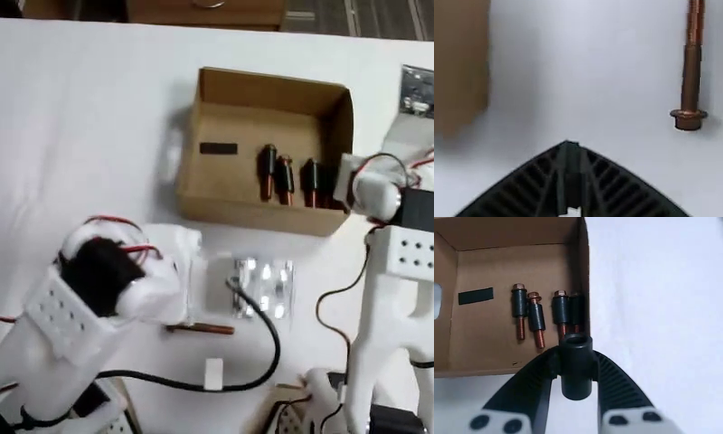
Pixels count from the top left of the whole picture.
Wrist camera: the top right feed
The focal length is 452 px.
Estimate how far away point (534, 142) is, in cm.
28.9
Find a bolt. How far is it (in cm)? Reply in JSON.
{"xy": [691, 63], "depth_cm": 23.8}
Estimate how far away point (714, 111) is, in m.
0.250
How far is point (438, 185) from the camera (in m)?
0.319
